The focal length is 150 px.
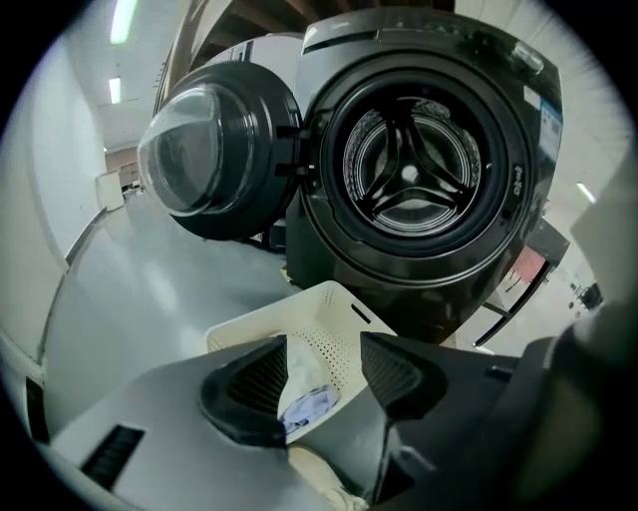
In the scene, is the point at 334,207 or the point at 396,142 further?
the point at 396,142

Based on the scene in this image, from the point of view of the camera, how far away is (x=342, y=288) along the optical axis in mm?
412

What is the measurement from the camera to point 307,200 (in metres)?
0.377

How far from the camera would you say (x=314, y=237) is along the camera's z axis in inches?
16.43

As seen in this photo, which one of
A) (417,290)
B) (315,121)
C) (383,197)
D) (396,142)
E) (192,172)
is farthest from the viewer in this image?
(383,197)

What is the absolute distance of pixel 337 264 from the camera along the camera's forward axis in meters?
0.416

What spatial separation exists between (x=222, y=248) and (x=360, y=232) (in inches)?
31.52

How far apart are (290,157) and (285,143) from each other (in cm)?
3.1

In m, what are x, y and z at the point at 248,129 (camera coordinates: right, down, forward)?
(-0.145, -0.257, 0.229)

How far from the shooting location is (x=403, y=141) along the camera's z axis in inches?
19.89

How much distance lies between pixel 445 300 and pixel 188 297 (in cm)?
85.5

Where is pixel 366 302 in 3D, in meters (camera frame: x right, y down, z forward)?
(0.133, 0.134, 0.426)

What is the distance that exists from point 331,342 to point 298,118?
0.582m

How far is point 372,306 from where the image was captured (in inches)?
16.57

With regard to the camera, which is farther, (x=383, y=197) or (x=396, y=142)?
(x=383, y=197)

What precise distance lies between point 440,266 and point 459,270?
44mm

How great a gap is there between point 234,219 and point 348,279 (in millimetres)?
355

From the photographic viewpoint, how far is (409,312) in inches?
14.53

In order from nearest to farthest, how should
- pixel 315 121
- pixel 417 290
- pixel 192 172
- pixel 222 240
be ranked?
pixel 192 172 → pixel 315 121 → pixel 417 290 → pixel 222 240

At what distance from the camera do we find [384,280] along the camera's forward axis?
361 mm

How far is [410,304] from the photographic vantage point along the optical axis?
35.7 centimetres

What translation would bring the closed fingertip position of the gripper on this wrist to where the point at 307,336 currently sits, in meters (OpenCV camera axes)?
(-0.050, 0.185, 0.310)

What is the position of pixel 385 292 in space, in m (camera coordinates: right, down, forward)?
(0.171, 0.095, 0.380)

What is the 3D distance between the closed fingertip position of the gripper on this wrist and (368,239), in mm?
281

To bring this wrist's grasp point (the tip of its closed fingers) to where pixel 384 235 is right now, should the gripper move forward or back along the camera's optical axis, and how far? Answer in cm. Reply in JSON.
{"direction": "forward", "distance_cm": 22.6}

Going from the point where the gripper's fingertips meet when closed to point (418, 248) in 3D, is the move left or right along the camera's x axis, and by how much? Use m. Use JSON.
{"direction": "right", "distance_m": 0.203}

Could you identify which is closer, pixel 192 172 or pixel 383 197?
pixel 192 172
